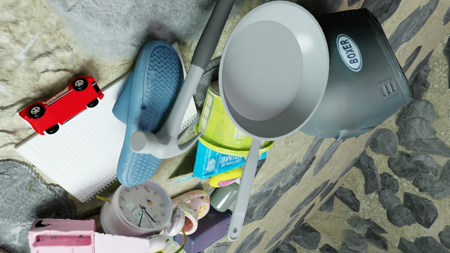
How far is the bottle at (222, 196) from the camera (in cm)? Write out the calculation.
Opposite edges: (235, 181), (214, 208)
Real size: about 9.5 cm
Size in pixels = sqrt((235 - 214)^2 + (208 - 181)^2) = 34 px
Focal length: about 320 px
Distance from the camera = focal length * real size / size in pixels = 320 * 9.5 / 34 = 89.4 cm
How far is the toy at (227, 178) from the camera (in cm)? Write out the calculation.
Opposite edges: (209, 184), (242, 172)
Real size: about 9.1 cm
Size in pixels = sqrt((242 - 209)^2 + (184 - 172)^2) = 35 px
Distance from the camera = focal length * real size / size in pixels = 320 * 9.1 / 35 = 83.2 cm
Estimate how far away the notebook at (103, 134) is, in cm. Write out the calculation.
Opposite edges: (66, 191), (193, 97)
Real size: about 24.0 cm
Size in pixels = sqrt((193 - 66)^2 + (191 - 97)^2) = 158 px
Distance from the camera = focal length * real size / size in pixels = 320 * 24.0 / 158 = 48.6 cm
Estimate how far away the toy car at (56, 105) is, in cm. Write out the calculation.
Opposite edges: (29, 125), (97, 85)
Real size: about 9.4 cm
Size in pixels = sqrt((97 - 29)^2 + (125 - 85)^2) = 79 px
Distance from the camera = focal length * real size / size in pixels = 320 * 9.4 / 79 = 38.1 cm
